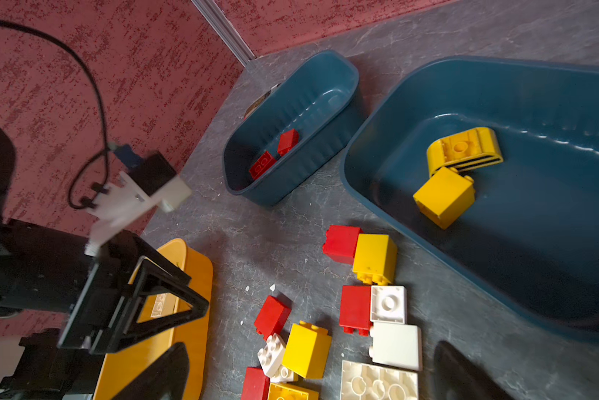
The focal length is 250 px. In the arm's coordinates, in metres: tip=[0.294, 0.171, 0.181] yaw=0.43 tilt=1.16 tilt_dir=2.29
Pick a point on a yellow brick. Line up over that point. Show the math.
Yellow brick: pixel (375, 254)
Going straight down, the gripper lands at: (405, 379)
Gap right in the image ≈ -0.003 m
Gap up in the image ≈ 0.097 m
Image right, in the arm's axes = (cos(yaw), sin(yaw)) = (cos(0.43), sin(0.43)) = (0.909, 0.417)
Image up, in the arm's axes = (-sin(yaw), cos(yaw)) = (-0.417, 0.909)
Move = gap right × image right + gap up × image up = -0.003 × (0.909, 0.417) + 0.097 × (-0.417, 0.909) = (-0.043, 0.087) m
New position = tip + move = (0.294, 0.171) + (-0.043, 0.087) = (0.251, 0.258) m
Length of the move = √((-0.043)² + 0.087²) = 0.097 m
Lined up already (within 0.02 m)? 0.097 ≥ 0.02, so no
